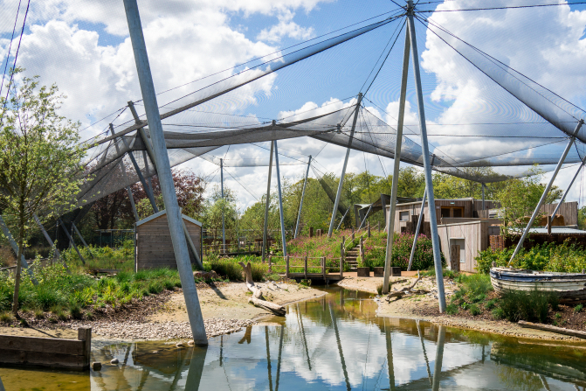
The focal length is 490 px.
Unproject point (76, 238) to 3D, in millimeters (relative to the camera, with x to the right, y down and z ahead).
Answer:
(-11299, 2300, 26662)

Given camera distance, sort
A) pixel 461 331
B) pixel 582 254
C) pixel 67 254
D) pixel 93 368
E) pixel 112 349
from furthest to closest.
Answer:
1. pixel 67 254
2. pixel 582 254
3. pixel 461 331
4. pixel 112 349
5. pixel 93 368

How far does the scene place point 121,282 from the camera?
13281 millimetres

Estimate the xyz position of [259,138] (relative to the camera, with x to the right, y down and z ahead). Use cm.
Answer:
(-109, -192, 1699)

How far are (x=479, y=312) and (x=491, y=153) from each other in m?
5.57

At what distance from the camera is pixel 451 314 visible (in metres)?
12.8

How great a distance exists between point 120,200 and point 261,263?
16.9 meters

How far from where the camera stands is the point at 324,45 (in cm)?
1144

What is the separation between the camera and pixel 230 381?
7.54 meters

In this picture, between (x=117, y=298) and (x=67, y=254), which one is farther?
(x=67, y=254)

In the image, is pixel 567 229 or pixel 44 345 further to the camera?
pixel 567 229

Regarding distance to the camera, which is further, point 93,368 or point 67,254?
point 67,254

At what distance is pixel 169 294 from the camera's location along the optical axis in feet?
46.6

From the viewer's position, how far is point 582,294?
1091 centimetres

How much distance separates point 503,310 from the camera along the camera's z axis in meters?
11.9

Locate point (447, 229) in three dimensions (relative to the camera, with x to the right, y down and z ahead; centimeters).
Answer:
(710, 156, 2170)

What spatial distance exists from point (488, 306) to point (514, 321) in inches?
42.5

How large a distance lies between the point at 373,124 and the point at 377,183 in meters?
35.2

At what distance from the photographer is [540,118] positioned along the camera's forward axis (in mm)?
12352

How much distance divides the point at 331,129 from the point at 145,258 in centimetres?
830

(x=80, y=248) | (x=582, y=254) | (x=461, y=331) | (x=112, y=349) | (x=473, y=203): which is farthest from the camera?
(x=473, y=203)

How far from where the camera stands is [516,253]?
48.3 ft

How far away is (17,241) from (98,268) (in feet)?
21.2
